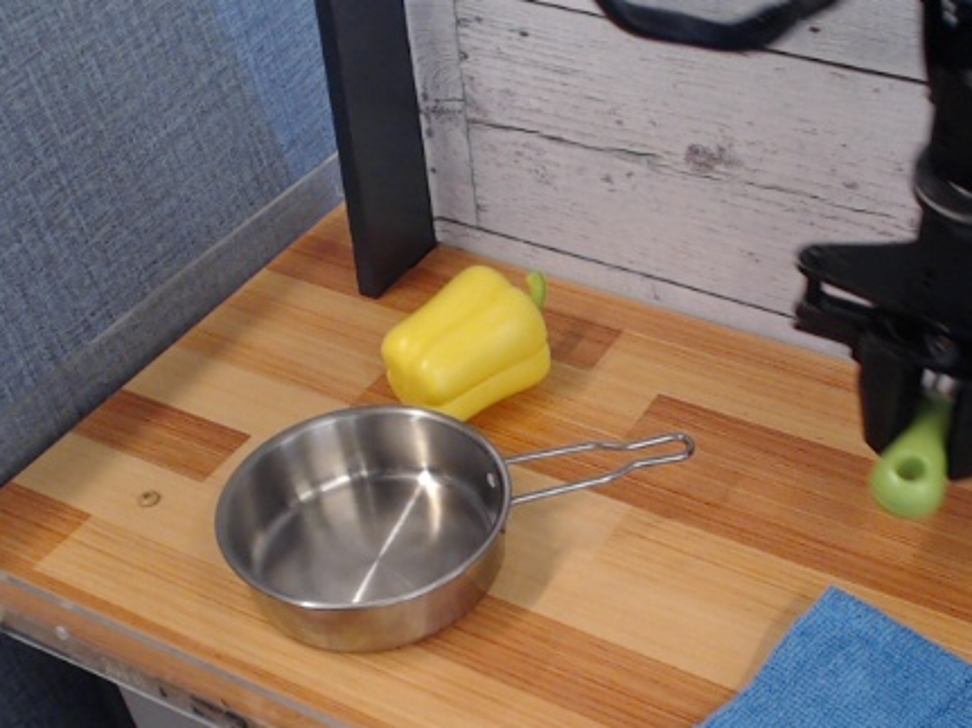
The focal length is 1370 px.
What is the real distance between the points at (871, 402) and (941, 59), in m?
0.120
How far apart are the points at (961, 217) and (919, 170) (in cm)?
2.1
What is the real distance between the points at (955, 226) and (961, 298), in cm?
3.3
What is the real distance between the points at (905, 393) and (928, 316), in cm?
4.7
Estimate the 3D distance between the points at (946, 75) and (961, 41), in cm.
2.1
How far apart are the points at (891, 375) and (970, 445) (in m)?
0.035
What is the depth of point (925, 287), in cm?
39.8
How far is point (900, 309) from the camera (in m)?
0.409
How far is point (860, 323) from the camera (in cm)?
43.0
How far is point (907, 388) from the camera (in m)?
0.449
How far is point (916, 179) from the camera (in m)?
0.373
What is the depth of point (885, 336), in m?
0.421
